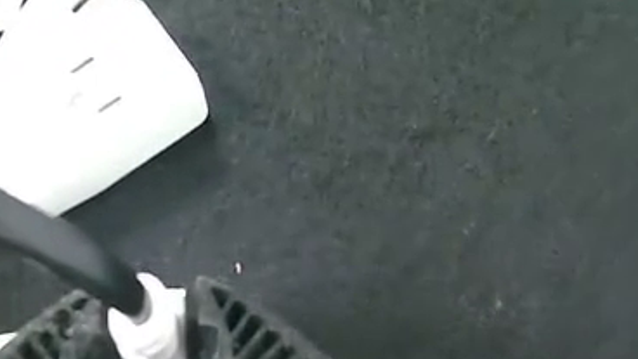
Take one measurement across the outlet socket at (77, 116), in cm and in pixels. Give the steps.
Real size ≈ 4.5 cm
Edge pixels: (12, 23), (120, 178)
Apparent size = sqrt((120 - 12)^2 + (178 - 23)^2) = 189 px
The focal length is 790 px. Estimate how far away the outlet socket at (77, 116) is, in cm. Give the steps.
Depth = focal length * real size / apparent size = 790 * 4.5 / 189 = 18.8 cm
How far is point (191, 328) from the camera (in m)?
0.125
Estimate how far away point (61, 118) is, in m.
0.171
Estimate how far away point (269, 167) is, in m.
0.184
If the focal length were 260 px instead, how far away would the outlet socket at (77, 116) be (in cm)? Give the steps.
Depth = focal length * real size / apparent size = 260 * 4.5 / 189 = 6.2 cm
